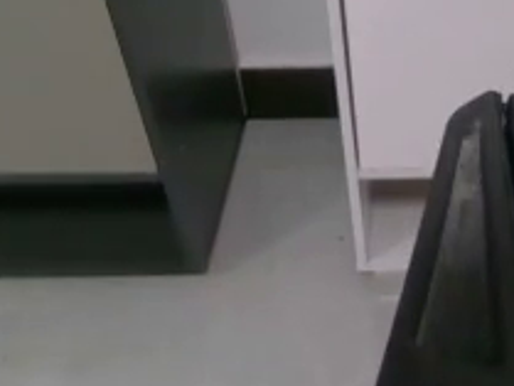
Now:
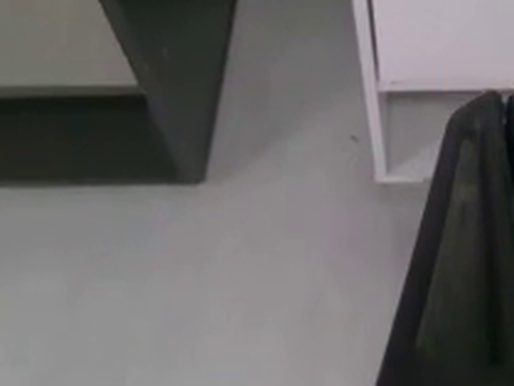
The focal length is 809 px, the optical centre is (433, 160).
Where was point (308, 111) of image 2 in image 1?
[301, 217]
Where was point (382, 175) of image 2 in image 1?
[362, 263]
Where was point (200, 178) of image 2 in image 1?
[204, 269]
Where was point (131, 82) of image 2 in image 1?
[152, 169]
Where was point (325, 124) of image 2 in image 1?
[315, 227]
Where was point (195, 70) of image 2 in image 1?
[205, 174]
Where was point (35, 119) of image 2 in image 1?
[64, 216]
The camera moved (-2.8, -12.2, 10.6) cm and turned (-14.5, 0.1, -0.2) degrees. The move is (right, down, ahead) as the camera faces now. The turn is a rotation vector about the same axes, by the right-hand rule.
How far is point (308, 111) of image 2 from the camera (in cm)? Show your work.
Same point in image 1: (301, 217)
Lens distortion: small
With the camera's turn undone = (301, 217) rotated by (14.5, -0.1, 0.2) degrees = (298, 10)
Disparity in y = 10 - 111 = -101 px
Pixels from centre = 10 - 160 = -150 px
Depth = (focal length * move down - pixels from centre * move ahead) / disparity = (809 * (-12.2) - (-150) * 10.6) / (-101) = (-9869.8 - (-1590)) / (-101) = -8279.8 / (-101) = 82.0 cm
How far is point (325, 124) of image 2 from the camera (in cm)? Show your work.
Same point in image 1: (315, 227)
Lens distortion: small
With the camera's turn undone = (315, 227) rotated by (14.5, -0.1, 0.2) degrees = (312, 20)
Disparity in y = 20 - 124 = -104 px
Pixels from centre = 20 - 160 = -140 px
Depth = (focal length * move down - pixels from centre * move ahead) / disparity = (809 * (-12.2) - (-140) * 10.6) / (-104) = (-9869.8 - (-1484)) / (-104) = -8385.8 / (-104) = 80.6 cm
